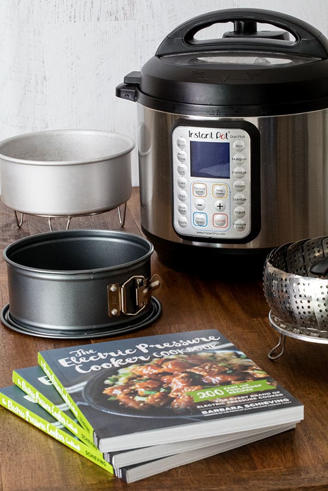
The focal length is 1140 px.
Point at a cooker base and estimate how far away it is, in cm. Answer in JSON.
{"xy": [209, 259], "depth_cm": 141.7}
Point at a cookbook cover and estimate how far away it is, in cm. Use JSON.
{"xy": [67, 418], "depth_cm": 109.0}
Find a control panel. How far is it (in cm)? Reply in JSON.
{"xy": [212, 181], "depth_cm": 137.7}
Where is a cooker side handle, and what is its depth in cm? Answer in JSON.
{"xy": [129, 87], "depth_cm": 150.9}
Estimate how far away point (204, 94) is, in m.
1.355
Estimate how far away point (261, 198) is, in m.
1.380
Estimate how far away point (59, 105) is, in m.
1.954
